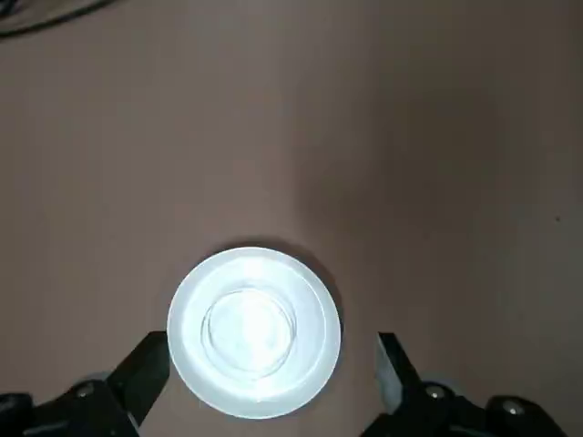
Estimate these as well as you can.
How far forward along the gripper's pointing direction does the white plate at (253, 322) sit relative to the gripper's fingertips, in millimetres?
223
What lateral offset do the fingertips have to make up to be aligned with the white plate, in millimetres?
left 39
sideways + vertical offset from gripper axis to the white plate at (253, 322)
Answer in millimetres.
left 39 / down 88
